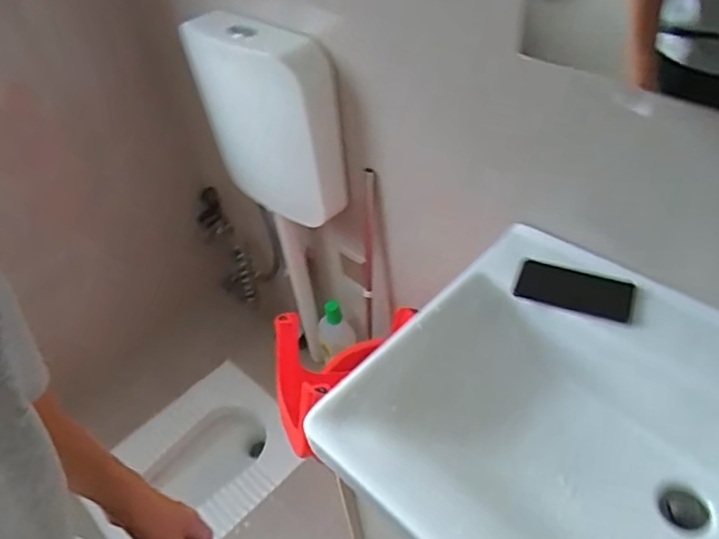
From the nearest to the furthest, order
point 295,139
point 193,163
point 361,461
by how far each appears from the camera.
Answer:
1. point 361,461
2. point 295,139
3. point 193,163

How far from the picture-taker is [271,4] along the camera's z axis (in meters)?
1.44

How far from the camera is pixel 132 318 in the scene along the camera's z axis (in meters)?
2.05

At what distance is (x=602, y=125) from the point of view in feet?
2.45

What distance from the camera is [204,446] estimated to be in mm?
1845

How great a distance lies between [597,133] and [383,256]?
622mm

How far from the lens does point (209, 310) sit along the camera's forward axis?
2.00 meters

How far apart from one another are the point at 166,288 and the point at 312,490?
917 mm

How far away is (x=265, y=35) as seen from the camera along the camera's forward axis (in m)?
1.16

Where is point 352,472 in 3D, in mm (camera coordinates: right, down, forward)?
(-8, 240, 674)

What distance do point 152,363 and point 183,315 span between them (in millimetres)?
200

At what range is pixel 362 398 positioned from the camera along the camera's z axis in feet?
2.50

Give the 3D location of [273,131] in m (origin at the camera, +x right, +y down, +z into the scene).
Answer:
(-0.173, -0.279, 1.149)

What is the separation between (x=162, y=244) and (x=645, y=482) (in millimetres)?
1717

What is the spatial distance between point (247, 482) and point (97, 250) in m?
1.05

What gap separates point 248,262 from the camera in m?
1.87

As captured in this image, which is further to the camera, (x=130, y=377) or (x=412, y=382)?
(x=130, y=377)

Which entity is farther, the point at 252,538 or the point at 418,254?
the point at 252,538

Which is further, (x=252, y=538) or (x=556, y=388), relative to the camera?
(x=252, y=538)

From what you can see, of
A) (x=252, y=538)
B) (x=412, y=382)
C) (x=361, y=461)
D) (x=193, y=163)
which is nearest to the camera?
(x=361, y=461)

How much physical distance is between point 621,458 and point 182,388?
1.55 m

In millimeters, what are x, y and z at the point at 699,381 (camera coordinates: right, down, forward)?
(447, 148, 749)

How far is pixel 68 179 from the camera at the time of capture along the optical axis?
220.0 centimetres
